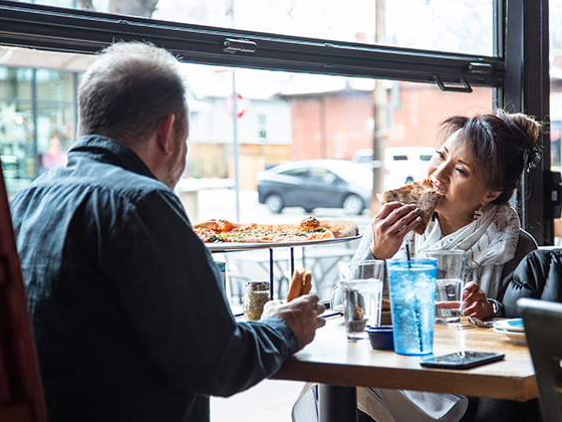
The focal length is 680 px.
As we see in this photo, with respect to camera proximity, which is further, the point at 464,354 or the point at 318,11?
the point at 318,11

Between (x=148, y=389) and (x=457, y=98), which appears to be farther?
(x=457, y=98)

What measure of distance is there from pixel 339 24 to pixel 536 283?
1360 millimetres

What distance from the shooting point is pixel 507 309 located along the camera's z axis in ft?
6.21

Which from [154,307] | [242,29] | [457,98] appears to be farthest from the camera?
[457,98]

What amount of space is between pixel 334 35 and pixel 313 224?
2.58 ft

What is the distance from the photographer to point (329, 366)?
4.33ft

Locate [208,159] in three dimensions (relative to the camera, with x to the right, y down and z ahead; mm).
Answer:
(-306, -218, 2869)

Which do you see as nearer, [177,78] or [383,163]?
[177,78]

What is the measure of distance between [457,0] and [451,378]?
2.35 m

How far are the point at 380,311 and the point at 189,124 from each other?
1.98ft

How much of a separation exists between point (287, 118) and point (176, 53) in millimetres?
887

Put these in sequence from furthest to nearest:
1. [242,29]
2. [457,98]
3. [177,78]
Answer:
[457,98] → [242,29] → [177,78]

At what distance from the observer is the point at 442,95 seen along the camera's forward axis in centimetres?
321

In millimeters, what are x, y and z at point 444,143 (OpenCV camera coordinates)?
(568, -236, 2357)

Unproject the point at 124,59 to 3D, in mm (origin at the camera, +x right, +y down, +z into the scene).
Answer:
(-312, -302, 1366)

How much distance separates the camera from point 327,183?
12.5ft

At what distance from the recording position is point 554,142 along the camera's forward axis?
3276mm

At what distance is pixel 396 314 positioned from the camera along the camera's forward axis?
136 centimetres

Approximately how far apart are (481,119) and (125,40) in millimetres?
1203

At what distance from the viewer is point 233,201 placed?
291 centimetres

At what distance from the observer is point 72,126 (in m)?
2.45

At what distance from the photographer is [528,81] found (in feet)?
10.0
